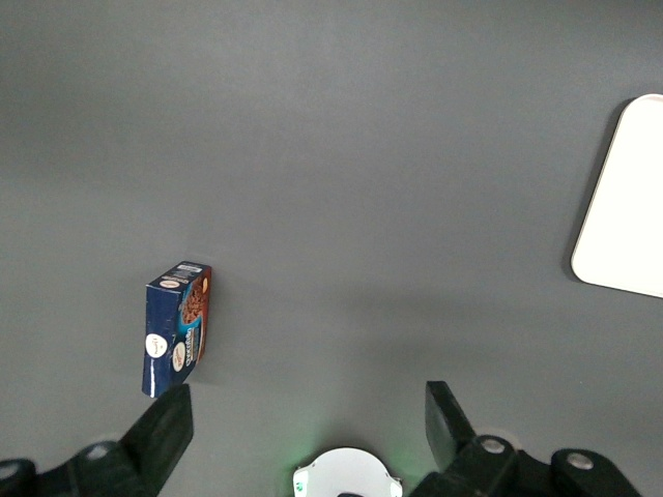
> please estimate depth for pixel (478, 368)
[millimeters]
Close to 600 mm.
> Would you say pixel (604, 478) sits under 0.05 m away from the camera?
No.
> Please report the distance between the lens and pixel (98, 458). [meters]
I'd estimate 0.101 m.
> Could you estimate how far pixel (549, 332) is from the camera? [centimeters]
Pixel (549, 332) sits about 58.5 cm away.
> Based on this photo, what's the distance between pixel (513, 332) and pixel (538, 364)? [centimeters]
I'd say 6.8 cm.
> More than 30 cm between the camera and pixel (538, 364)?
Yes.
